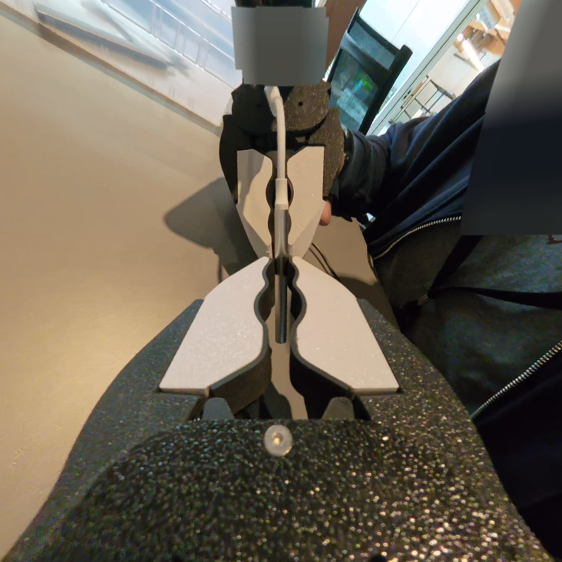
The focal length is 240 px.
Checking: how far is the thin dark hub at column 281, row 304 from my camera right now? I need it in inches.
Approximately 5.5 inches.
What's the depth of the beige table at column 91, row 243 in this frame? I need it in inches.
Roughly 6.0 inches from the viewpoint.
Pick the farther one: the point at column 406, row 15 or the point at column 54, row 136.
The point at column 406, row 15 is more distant.
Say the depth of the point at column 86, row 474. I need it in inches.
The camera is 1.9 inches from the point at column 86, row 474.
